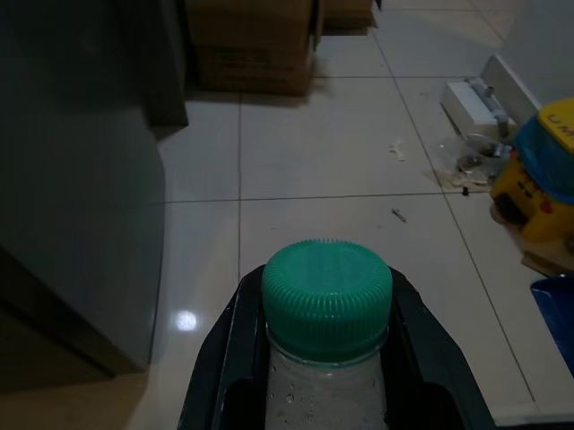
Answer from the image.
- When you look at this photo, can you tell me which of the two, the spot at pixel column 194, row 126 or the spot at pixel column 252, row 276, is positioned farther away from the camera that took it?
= spot at pixel column 194, row 126
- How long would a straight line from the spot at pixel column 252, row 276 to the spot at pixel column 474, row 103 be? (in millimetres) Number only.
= 1058
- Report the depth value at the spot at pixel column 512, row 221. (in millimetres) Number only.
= 854
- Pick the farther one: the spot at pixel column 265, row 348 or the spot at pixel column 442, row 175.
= spot at pixel column 442, row 175
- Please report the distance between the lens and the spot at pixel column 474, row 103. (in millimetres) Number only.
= 968
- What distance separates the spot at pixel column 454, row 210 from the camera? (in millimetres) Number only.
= 876
